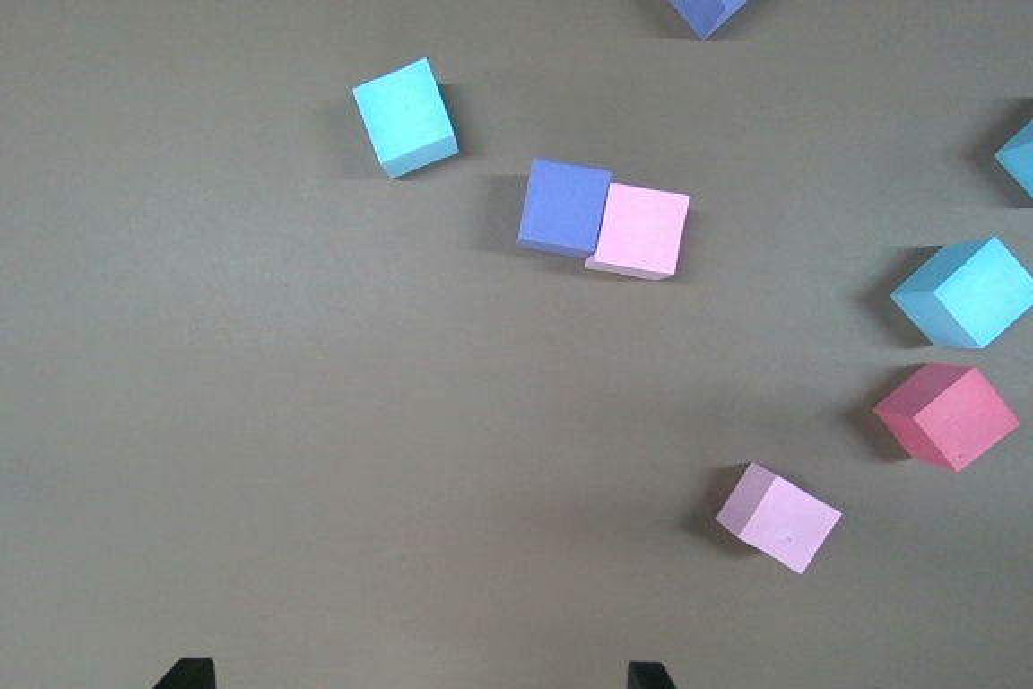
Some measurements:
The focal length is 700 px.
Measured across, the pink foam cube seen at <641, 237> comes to 0.062 metres.
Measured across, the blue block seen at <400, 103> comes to 0.060 metres.
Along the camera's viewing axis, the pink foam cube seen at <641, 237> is 0.531 metres out.
